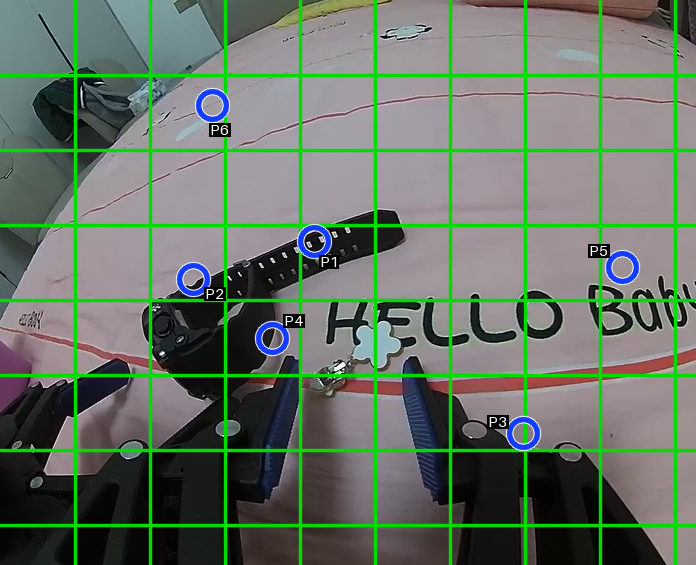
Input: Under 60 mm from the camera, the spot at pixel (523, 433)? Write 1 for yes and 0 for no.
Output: 0
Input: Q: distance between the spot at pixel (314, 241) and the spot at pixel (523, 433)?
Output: 127 mm
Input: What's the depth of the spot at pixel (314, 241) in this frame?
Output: 162 mm
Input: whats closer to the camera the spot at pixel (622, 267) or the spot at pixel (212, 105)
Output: the spot at pixel (622, 267)
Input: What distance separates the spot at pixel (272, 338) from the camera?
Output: 142 mm
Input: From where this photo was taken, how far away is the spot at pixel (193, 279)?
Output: 203 mm
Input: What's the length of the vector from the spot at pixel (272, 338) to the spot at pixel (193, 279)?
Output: 98 mm
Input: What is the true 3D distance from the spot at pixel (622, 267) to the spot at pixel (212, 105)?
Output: 623 mm
